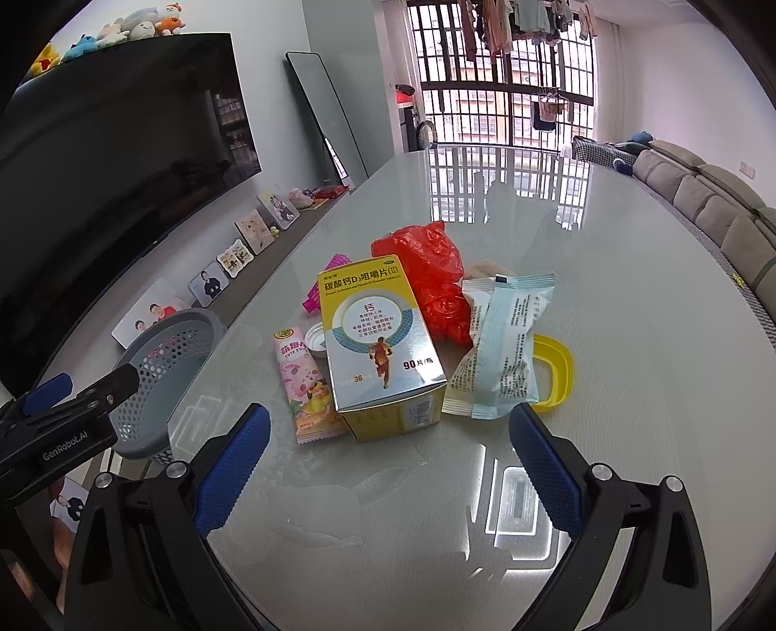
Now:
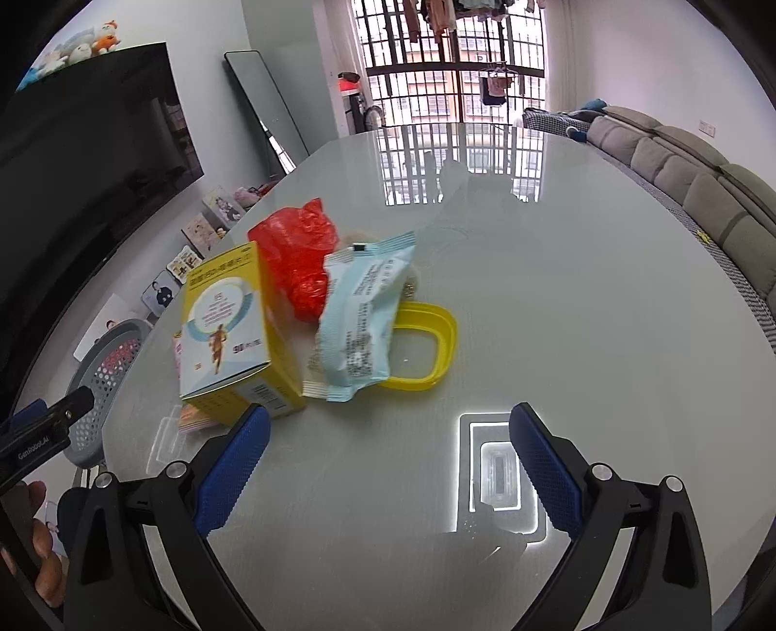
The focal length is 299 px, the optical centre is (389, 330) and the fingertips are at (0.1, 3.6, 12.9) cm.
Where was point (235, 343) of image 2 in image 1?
[404, 359]
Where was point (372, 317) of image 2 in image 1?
[525, 346]
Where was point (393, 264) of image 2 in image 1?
[539, 301]
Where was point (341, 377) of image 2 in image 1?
[491, 397]
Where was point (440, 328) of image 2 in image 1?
[554, 359]
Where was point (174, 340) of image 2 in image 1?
[275, 341]
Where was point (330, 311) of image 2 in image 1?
[486, 337]
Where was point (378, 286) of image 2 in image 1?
[531, 320]
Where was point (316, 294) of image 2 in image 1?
[451, 316]
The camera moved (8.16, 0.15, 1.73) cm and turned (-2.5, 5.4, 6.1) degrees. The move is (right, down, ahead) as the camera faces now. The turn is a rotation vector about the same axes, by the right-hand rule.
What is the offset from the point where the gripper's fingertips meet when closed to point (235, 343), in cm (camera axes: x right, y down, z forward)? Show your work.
In image 1: (404, 359)
Lens distortion: too large to triangulate
Depth ≈ 15.4 cm
Right of the camera ≈ -8.7 cm
Down from the camera ≈ 0.7 cm
From the fingertips = (right, down, depth) − fingertips = (-8.7, 0.7, 15.4) − (0.1, 3.6, 12.9) = (-8.8, -2.9, 2.5) cm
Is that point where the fingertips would close? no
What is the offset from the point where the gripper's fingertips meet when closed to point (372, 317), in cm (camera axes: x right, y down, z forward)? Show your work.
In image 1: (525, 346)
Lens distortion: too large to triangulate
Depth ≈ 17.1 cm
Right of the camera = (x − centre x) × depth / focal length = (372 − 389) × 17.1 / 299 = -1.0 cm
Down from the camera = (y − centre y) × depth / focal length = (317 − 330) × 17.1 / 299 = -0.7 cm
From the fingertips = (right, down, depth) − fingertips = (-1.0, -0.7, 17.1) − (0.1, 3.6, 12.9) = (-1.1, -4.3, 4.2) cm
Is that point where the fingertips would close? no
